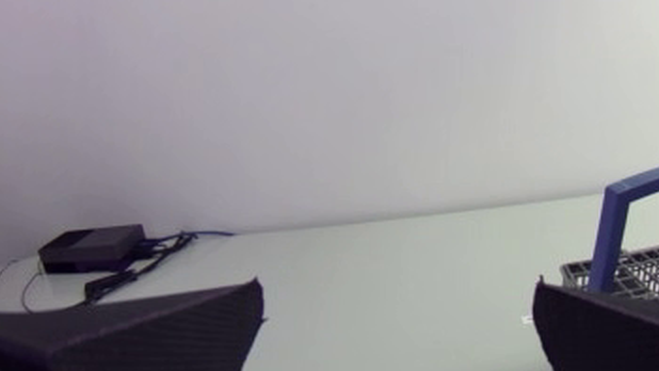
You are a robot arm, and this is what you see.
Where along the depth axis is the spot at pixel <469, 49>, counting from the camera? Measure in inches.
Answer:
Close to 27.8 in.
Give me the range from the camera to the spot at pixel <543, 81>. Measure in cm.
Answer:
Somewhere near 70.5 cm.
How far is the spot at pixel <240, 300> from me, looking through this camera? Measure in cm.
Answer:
Close to 9.5 cm.
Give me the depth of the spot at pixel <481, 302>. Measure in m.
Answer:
0.484 m, roughly.
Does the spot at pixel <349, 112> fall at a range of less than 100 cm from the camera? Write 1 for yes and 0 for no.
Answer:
1
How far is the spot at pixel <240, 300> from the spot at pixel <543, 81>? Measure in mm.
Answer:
I get 770 mm.
